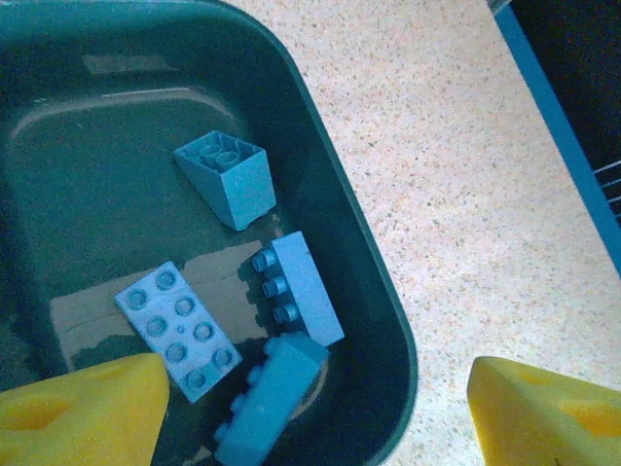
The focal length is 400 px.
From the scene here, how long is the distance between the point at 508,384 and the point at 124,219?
20.2cm

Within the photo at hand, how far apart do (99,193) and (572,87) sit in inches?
19.86

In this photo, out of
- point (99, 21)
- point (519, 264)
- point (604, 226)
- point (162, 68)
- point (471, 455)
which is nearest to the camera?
point (99, 21)

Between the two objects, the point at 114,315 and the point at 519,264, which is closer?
the point at 114,315

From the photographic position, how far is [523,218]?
0.368 meters

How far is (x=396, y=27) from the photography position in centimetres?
36.8

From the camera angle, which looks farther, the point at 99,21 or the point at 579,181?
the point at 579,181

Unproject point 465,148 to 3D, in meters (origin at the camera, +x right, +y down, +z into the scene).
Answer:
(0.140, -0.077, 0.361)

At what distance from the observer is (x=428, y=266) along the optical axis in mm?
303

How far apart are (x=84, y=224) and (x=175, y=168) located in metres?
0.059

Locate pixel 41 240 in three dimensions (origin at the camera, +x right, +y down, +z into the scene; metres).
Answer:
(-0.134, 0.004, 0.197)

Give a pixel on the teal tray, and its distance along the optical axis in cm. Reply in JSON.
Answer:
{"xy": [337, 189], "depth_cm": 21.0}

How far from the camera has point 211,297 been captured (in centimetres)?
22.5

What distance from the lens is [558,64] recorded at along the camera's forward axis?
0.463 meters

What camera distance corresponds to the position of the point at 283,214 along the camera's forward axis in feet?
0.832

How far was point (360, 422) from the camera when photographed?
199 mm

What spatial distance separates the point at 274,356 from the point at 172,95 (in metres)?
0.170

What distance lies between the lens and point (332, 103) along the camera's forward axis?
30.8 centimetres
